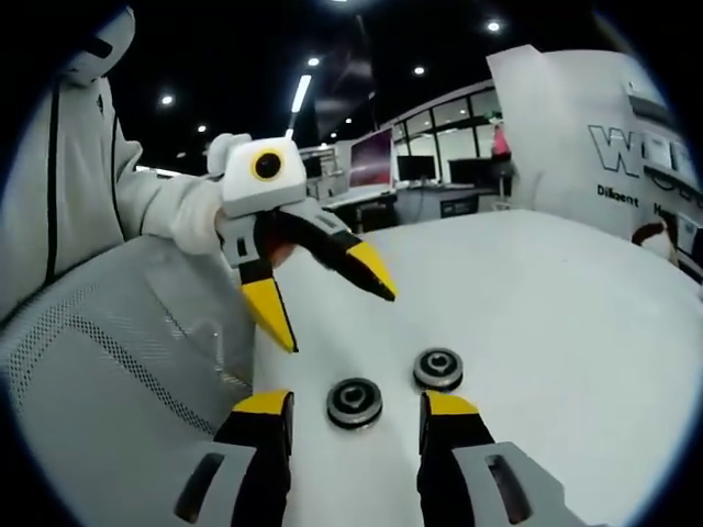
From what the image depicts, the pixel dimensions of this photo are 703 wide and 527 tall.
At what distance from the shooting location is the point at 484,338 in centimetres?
21.1

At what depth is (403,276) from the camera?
0.379 metres

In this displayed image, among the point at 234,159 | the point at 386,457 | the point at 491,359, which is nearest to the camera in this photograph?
the point at 386,457

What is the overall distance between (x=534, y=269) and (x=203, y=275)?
54.9 cm

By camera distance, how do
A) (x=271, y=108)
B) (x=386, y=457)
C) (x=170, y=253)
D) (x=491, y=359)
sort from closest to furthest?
1. (x=386, y=457)
2. (x=491, y=359)
3. (x=170, y=253)
4. (x=271, y=108)

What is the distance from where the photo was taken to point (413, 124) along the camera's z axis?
386.0 cm

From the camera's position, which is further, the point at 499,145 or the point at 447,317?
the point at 499,145

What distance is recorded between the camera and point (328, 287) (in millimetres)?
382

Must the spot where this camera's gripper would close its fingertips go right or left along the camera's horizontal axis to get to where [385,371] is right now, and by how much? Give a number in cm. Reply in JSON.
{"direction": "right", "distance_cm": 2.4}

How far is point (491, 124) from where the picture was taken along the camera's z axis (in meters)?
2.385

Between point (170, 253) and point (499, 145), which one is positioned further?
point (499, 145)

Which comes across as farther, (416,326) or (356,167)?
(356,167)

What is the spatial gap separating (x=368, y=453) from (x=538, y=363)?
6.82 inches

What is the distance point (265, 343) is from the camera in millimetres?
261

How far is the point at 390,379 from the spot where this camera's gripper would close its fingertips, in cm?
7.4

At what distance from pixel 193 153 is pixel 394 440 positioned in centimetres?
522.8

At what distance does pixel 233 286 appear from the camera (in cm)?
34.8

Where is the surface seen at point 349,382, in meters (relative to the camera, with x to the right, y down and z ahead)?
(-0.003, 0.080, 0.169)

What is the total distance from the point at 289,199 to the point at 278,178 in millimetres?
24

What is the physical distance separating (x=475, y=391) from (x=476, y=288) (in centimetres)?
18.7

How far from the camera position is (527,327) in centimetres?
20.7

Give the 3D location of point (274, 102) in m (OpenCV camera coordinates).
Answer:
(-1.315, -2.918, 2.821)

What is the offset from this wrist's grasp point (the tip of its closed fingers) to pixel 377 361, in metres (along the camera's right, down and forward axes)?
(0.018, 0.017, 0.087)

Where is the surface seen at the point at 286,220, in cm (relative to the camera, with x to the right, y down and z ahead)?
(-6.0, -5.3, 19.3)

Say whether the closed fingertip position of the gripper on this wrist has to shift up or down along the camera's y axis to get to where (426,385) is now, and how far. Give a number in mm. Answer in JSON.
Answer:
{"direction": "down", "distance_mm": 22}

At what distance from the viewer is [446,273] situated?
36.4cm

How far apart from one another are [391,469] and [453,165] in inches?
155.83
